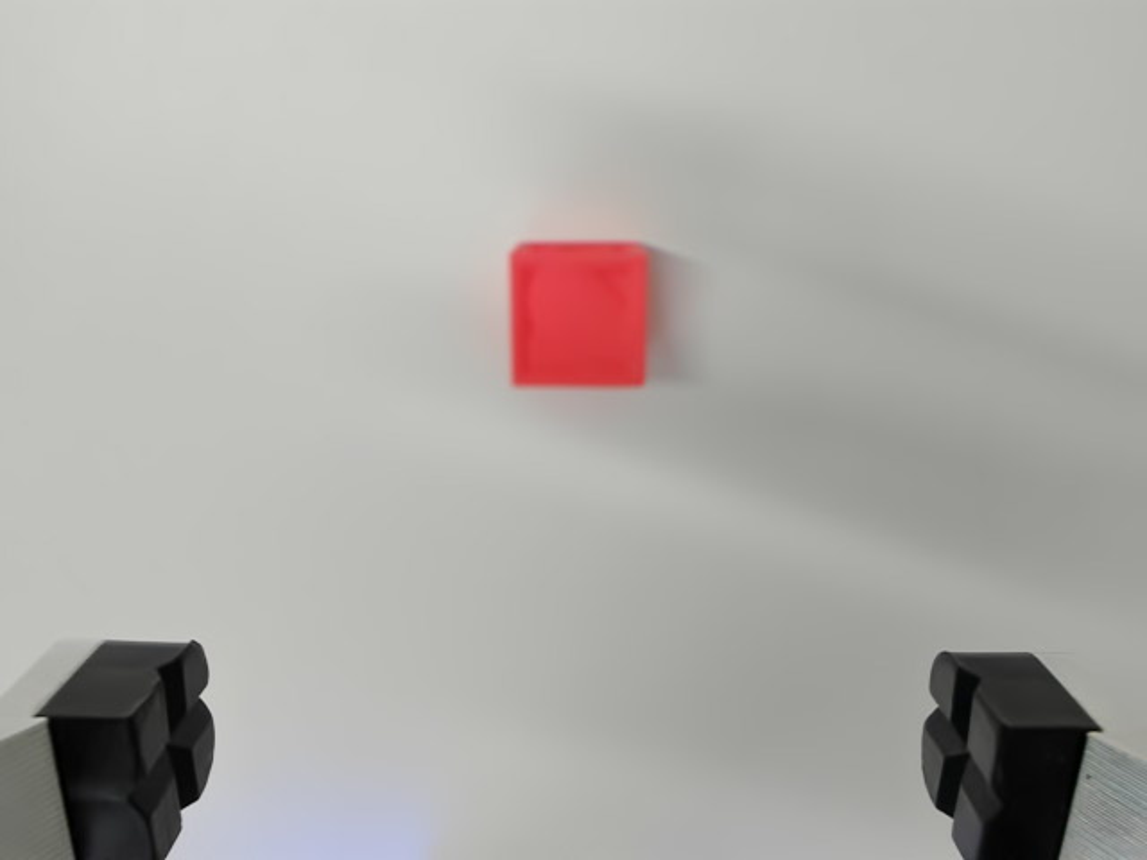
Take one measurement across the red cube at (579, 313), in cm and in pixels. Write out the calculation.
Physical size ≈ 5.2 cm
Edge pixels: (513, 313), (646, 313)
Apparent size = 646 - 513 = 133 px
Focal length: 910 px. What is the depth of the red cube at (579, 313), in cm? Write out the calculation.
Distance = focal length × physical size / apparent size = 910 × 5.2 / 133 = 35.6 cm
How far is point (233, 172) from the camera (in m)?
0.393
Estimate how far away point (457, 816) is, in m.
0.490
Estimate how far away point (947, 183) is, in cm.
39.4
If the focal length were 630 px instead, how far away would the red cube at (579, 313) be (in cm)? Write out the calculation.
Distance = focal length × physical size / apparent size = 630 × 5.2 / 133 = 24.6 cm
